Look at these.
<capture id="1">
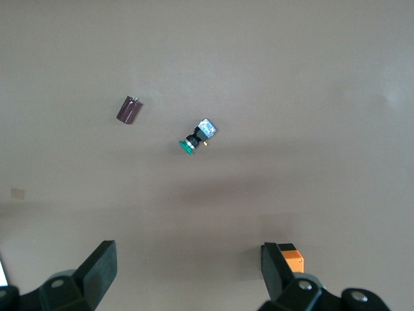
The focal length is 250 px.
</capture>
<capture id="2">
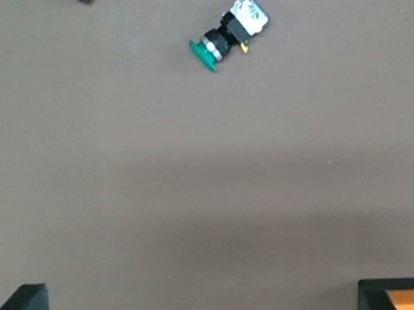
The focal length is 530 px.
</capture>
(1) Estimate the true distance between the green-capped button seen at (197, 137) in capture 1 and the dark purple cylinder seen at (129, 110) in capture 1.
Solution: 14.8cm
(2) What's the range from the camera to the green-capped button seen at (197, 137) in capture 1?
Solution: 51.8cm
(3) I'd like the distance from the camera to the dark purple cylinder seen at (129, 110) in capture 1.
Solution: 50.5cm
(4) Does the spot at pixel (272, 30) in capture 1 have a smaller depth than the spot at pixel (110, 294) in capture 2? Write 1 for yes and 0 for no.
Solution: 1
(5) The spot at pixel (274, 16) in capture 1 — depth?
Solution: 50.1cm
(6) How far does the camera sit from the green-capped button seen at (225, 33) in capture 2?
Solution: 50.6cm
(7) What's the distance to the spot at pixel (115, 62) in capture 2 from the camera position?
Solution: 53.8cm
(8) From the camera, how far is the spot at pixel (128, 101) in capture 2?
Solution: 54.5cm
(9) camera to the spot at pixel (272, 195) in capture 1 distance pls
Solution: 56.3cm
